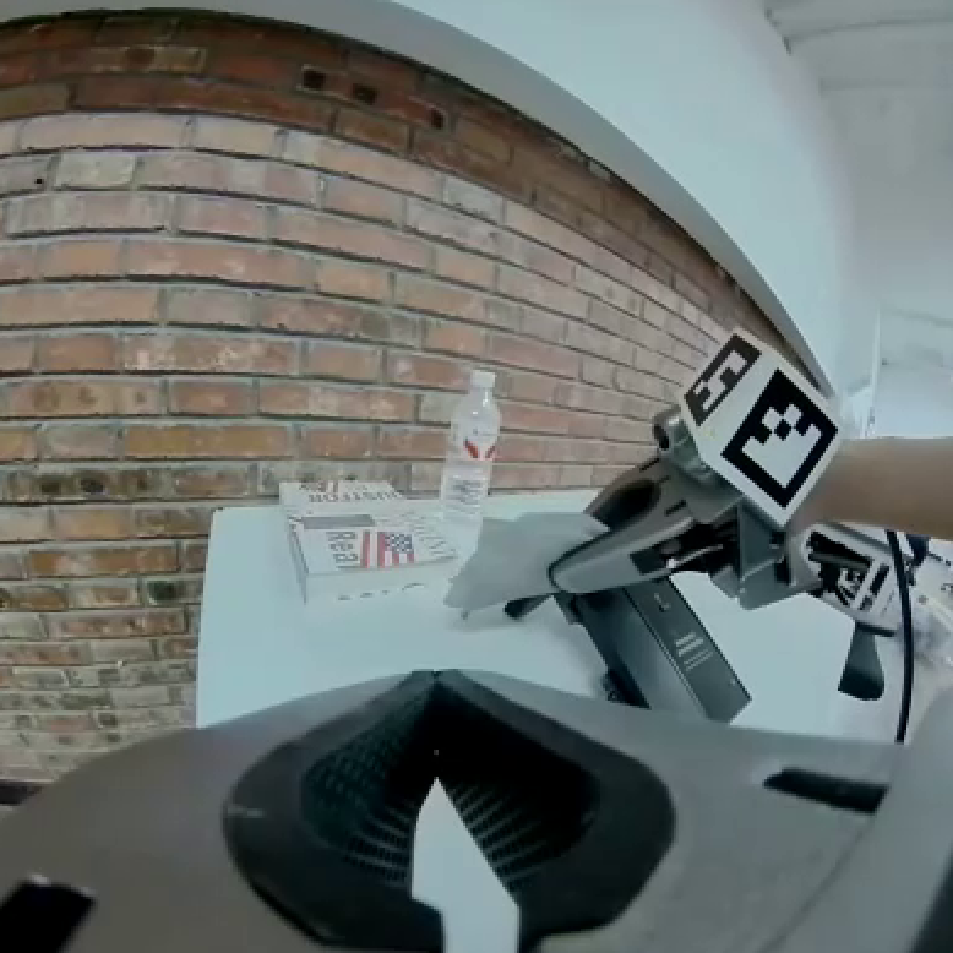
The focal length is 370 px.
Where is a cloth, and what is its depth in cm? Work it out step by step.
Pixel: (513, 557)
Endpoints: (517, 519), (531, 597)
Size in pixels = sqrt((531 - 517)^2 + (597 - 519)^2) = 79 px
True size ≈ 5.8 cm
Distance = focal length * true size / size in pixels = 370 * 5.8 / 79 = 27.2 cm
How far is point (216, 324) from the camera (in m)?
0.421
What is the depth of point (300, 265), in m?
0.440
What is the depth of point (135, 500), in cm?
44.1
